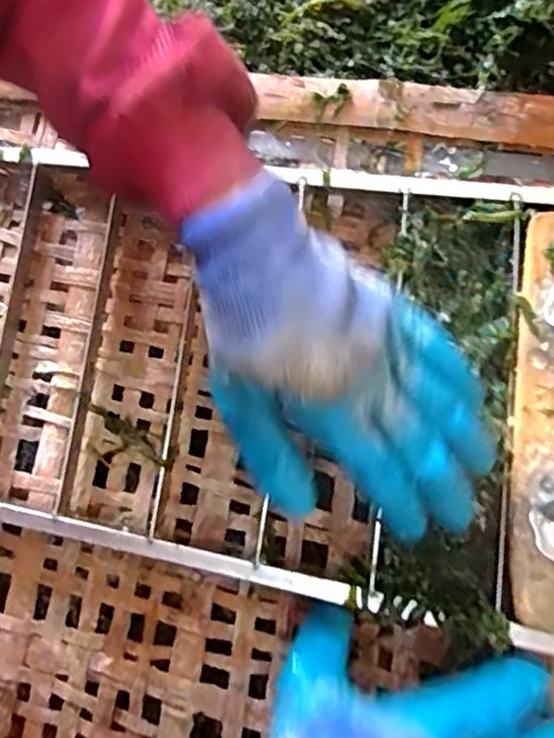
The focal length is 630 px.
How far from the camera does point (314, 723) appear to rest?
0.317 metres

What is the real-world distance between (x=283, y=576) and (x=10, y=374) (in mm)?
219

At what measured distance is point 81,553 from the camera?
42.6 cm

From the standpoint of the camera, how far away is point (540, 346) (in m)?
0.373

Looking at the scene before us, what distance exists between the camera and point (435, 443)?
0.327 metres

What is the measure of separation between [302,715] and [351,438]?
0.397ft

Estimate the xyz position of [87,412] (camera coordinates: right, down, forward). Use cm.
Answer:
(-12.8, 2.7, 42.4)

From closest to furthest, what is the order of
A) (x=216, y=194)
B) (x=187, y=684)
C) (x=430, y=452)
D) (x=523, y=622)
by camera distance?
(x=216, y=194) → (x=430, y=452) → (x=523, y=622) → (x=187, y=684)

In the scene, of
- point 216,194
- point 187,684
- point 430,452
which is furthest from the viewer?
point 187,684

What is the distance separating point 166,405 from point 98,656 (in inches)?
6.04

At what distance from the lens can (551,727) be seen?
38.4cm

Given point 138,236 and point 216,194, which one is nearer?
point 216,194

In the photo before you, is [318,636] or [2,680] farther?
[2,680]

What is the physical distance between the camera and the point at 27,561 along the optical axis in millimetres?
427

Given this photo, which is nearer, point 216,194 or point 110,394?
point 216,194

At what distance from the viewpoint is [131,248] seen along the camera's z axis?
43.0 centimetres

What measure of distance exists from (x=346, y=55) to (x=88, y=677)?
0.498m

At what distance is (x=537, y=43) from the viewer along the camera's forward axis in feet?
1.444

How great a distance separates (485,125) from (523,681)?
30.7 centimetres

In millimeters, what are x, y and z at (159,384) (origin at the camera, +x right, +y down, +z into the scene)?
(-80, 8, 425)

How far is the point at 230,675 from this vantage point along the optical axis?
1.357ft

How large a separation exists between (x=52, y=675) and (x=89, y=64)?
1.200 ft

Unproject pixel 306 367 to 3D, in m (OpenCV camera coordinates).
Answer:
(0.012, -0.003, 0.288)
